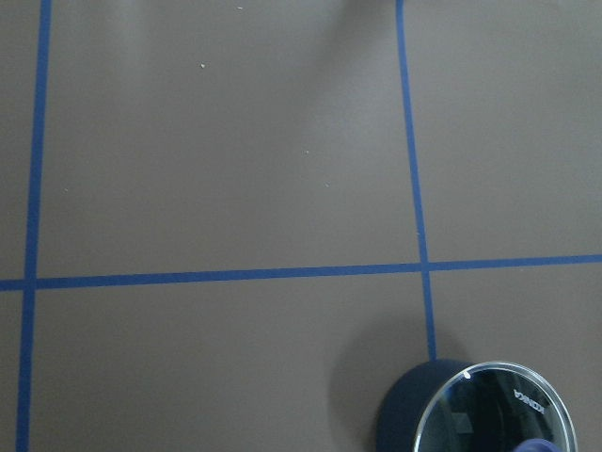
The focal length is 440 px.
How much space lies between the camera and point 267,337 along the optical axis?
0.44 m

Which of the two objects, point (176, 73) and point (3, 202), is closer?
point (3, 202)

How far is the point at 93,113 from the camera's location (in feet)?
1.41

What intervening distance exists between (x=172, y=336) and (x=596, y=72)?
2.159 feet

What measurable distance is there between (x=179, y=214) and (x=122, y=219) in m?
0.05

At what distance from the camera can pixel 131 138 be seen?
1.425 ft

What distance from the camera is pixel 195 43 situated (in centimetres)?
46.5

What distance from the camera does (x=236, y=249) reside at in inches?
17.59

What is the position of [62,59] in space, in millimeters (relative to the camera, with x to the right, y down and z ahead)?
(-234, -165, 428)

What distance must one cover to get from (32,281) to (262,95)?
0.954ft

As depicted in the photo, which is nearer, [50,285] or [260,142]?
[50,285]

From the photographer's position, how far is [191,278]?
0.43 meters

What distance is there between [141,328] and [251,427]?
0.14 meters

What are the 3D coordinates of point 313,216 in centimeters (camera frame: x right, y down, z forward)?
(1.4, -1.3, 47.3)

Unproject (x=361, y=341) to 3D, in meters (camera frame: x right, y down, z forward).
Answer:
(0.065, 0.122, 0.468)

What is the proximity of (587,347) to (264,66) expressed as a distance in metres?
0.52

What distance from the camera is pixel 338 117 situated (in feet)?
1.63

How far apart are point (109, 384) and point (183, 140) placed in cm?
24.4

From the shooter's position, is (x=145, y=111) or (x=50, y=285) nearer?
(x=50, y=285)

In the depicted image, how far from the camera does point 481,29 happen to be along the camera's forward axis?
22.37 inches

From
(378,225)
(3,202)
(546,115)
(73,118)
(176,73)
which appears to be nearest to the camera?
(3,202)

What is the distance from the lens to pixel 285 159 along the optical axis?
0.47 metres

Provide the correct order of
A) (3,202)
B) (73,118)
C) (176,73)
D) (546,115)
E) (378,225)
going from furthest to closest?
(546,115) > (378,225) > (176,73) > (73,118) > (3,202)
